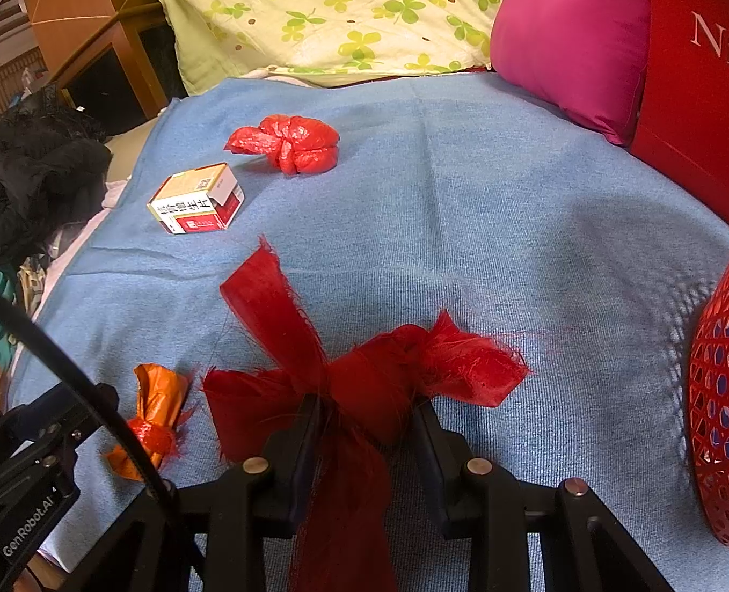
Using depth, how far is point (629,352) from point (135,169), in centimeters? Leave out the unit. 72.8
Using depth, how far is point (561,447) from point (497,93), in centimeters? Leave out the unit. 48.4
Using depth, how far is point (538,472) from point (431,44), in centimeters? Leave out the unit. 80.9
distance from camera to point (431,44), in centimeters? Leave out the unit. 58.1
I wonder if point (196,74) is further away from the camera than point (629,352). yes
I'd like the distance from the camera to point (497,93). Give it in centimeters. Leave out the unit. 40.0
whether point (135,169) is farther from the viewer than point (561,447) yes
